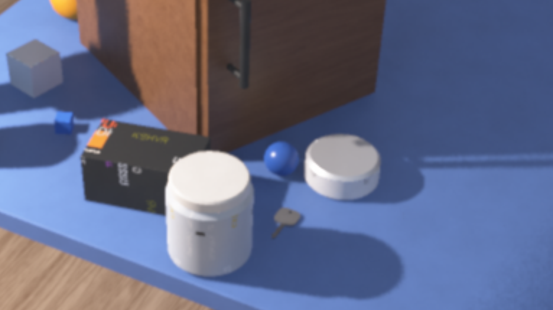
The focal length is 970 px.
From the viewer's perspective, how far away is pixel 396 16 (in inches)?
56.58

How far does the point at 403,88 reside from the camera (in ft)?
4.24

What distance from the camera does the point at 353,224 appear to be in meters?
1.08

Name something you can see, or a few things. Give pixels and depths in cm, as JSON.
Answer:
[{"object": "jar", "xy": [210, 214], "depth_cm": 95.8}, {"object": "ball", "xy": [280, 159], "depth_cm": 111.7}, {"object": "box", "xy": [135, 163], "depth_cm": 104.7}]

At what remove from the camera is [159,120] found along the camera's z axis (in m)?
1.22

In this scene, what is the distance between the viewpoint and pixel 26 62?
1220 millimetres

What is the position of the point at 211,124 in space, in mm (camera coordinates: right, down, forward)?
(-75, -35, 1125)

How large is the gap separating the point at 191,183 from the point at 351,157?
0.23 metres

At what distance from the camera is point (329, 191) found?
1105mm

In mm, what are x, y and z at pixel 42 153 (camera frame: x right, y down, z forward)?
(-281, -1, 1157)

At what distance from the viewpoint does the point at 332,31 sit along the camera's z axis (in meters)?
1.16

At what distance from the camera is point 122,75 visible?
1.27 m
